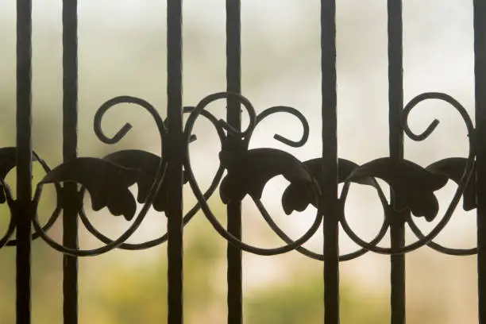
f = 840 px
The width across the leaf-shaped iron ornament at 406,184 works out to 4.1 cm.
